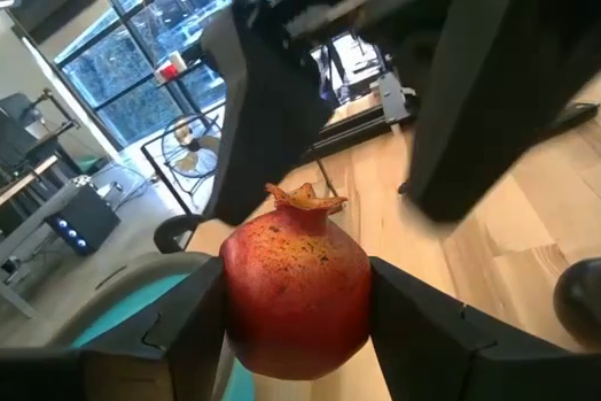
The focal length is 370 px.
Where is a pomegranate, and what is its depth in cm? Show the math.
Position in the image: (295, 263)
Opposite edges: (289, 194), (305, 378)
Apparent size = √((305 − 289)² + (378 − 194)²) = 185 px
Real size ≈ 4.7 cm
Distance = focal length × real size ÷ apparent size = 370 × 4.7 ÷ 185 = 9.4 cm
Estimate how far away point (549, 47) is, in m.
0.069
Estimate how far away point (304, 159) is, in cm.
61.5
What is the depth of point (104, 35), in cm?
395.7
